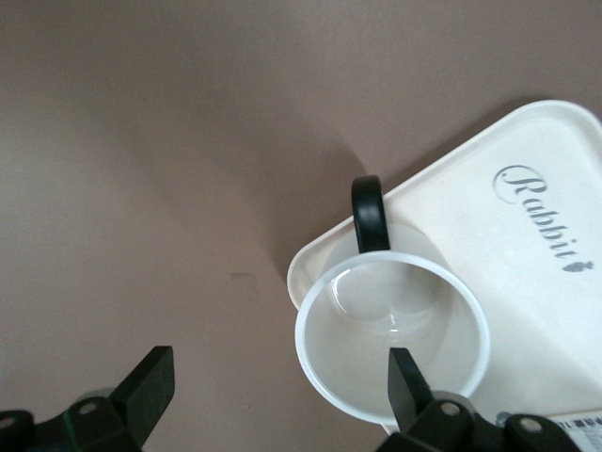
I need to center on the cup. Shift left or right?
right
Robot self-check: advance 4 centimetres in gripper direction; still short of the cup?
Yes
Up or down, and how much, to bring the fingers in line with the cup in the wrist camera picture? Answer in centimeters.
up by 0.9
